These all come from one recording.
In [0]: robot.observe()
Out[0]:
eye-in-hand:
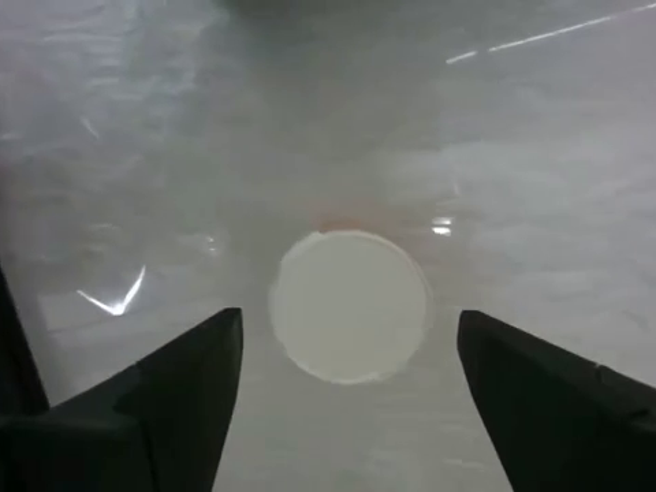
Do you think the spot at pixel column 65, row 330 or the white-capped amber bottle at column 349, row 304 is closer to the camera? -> That would be the white-capped amber bottle at column 349, row 304.
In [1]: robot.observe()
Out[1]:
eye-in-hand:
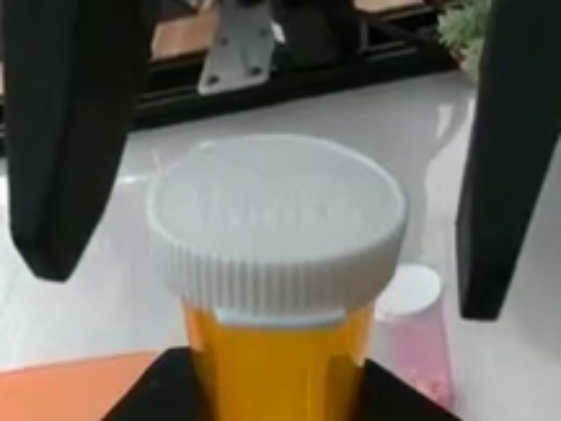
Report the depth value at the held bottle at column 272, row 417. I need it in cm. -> It's about 8.8 cm away.
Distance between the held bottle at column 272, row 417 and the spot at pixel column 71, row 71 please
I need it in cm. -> About 4.7 cm.
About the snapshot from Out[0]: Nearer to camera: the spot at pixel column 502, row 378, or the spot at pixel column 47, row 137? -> The spot at pixel column 502, row 378 is closer to the camera.
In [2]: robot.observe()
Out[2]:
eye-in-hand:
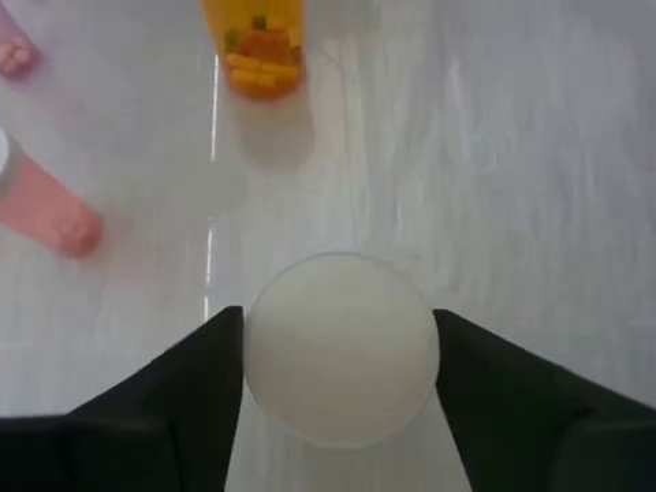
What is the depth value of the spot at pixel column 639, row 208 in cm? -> That's 18.4 cm.
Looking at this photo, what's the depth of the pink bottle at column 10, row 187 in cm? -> The depth is 12.4 cm.
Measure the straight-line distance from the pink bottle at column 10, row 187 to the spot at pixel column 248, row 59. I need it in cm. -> I get 9.9 cm.
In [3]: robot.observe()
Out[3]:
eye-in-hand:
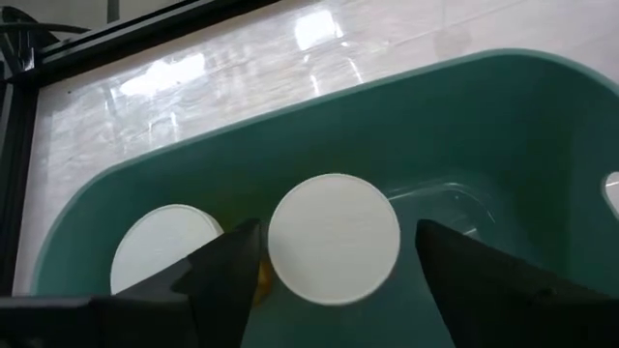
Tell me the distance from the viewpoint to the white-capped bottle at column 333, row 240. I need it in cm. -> I'd say 10.9 cm.
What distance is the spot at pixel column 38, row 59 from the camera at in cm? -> I'd estimate 25.8 cm.
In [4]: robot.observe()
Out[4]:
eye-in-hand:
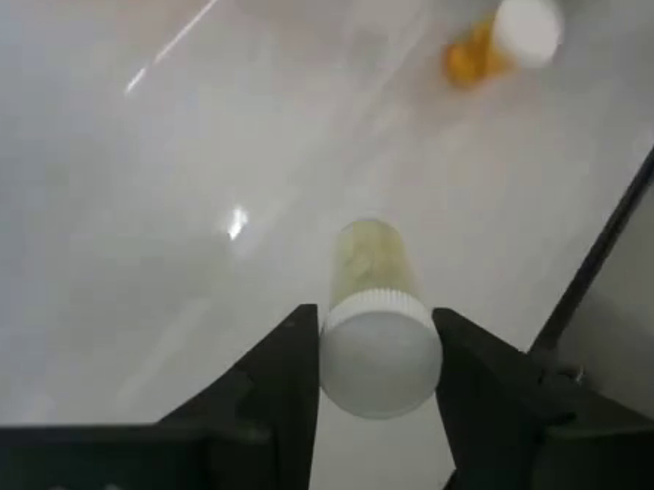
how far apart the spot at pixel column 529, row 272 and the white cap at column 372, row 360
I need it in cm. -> I'd say 31.1 cm.
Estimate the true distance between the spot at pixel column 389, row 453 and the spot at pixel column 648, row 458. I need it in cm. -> That's roughly 31.9 cm.
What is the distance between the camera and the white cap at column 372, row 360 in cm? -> Depth: 9.8 cm.
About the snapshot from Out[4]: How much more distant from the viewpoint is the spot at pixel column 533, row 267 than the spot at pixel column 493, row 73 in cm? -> Estimated 6.2 cm.
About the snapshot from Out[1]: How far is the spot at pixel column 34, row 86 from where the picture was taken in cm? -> Estimated at 9.9 cm.
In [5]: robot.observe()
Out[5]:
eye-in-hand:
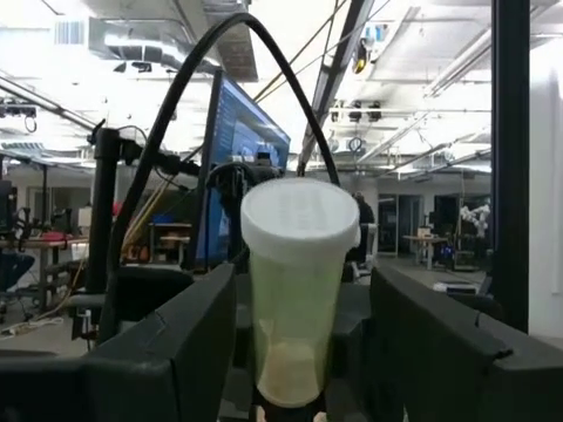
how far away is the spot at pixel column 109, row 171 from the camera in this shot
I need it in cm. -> 85.9 cm from the camera.
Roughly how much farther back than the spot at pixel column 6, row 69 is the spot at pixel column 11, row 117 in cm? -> I'd say 74.4 cm.
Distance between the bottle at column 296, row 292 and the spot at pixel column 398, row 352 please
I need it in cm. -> approx 2.8 cm
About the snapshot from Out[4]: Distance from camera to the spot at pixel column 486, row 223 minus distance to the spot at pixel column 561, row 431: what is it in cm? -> Looks like 29.9 cm.
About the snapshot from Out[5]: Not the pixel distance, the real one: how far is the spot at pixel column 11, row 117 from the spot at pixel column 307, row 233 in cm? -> Roughly 574.2 cm.
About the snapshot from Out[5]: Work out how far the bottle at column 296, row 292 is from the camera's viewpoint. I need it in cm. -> I'd say 8.8 cm.
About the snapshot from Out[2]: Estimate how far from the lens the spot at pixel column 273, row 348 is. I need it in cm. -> I'd estimate 9.8 cm.
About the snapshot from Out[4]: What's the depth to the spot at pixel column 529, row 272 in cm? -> The depth is 37.1 cm.
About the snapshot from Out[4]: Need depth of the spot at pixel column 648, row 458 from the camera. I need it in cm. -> That's 4.3 cm.
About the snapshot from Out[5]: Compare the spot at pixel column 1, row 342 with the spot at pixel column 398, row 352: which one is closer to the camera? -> The spot at pixel column 398, row 352 is nearer the lens.
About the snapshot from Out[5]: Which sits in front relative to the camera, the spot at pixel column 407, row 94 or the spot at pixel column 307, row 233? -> The closer one is the spot at pixel column 307, row 233.
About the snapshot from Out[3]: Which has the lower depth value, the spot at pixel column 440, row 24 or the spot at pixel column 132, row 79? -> I'd say the spot at pixel column 440, row 24.
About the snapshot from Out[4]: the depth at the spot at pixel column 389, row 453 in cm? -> 33.4 cm or so.
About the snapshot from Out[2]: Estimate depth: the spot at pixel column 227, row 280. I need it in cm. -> Close to 17.1 cm.
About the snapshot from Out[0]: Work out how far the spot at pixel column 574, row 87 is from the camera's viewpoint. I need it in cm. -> Looks like 18.0 cm.
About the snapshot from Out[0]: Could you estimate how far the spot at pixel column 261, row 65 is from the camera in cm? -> Roughly 18.2 cm.
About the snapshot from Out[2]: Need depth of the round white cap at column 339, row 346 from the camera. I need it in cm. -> It's 9.8 cm away.
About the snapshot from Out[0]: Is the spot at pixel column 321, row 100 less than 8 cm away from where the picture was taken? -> No.
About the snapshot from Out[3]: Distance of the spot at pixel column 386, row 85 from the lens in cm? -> About 11.8 cm.
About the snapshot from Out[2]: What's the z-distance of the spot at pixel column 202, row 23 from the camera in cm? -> The camera is 21.0 cm from the spot at pixel column 202, row 23.
